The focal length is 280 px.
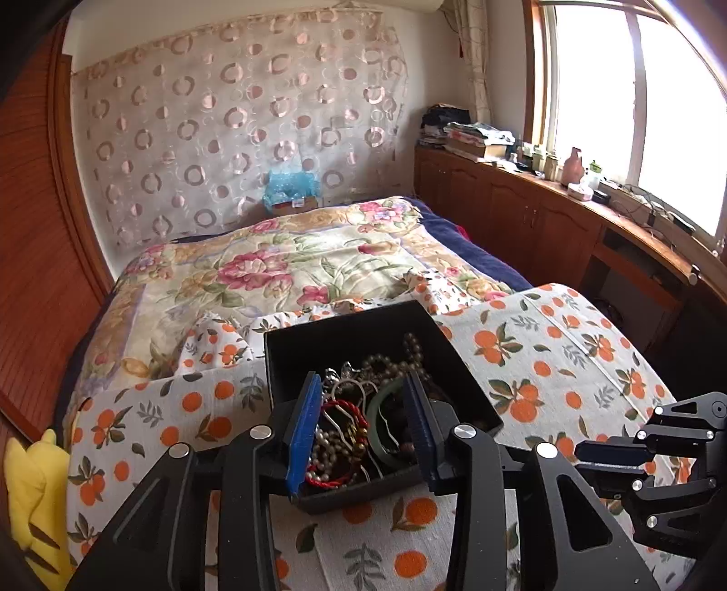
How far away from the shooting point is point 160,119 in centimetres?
108.7

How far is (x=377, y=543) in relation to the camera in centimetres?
13.4

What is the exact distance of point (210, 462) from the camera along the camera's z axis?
64 mm

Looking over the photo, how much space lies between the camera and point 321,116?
1532mm

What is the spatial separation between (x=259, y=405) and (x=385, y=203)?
1.27m

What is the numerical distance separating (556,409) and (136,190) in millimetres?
2192

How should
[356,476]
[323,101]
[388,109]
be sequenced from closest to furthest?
[356,476], [323,101], [388,109]

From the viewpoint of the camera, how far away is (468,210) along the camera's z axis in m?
1.63

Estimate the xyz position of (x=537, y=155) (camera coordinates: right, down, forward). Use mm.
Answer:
(1053, -932, 1260)

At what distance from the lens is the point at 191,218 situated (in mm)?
1590

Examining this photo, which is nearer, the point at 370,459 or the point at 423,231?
the point at 370,459

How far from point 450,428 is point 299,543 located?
145 mm

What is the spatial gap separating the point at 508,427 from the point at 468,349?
0.09 meters

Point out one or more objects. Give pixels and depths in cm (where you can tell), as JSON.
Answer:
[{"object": "green bangle", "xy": [386, 432]}, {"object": "red cord bracelet", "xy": [347, 406]}, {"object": "low wooden cabinet", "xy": [545, 218], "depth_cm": 110.6}, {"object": "yellow plush toy", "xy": [27, 491]}, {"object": "floral quilt", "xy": [282, 273], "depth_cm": 89.6}, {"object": "orange-print cloth", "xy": [545, 346], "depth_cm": 25.9}]

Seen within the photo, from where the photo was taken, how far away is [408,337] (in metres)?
0.24

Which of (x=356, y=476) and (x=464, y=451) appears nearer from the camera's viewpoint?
(x=464, y=451)

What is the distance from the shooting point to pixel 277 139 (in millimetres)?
1549

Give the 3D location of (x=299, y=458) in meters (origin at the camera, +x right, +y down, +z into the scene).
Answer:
(-0.019, 0.044, 0.073)
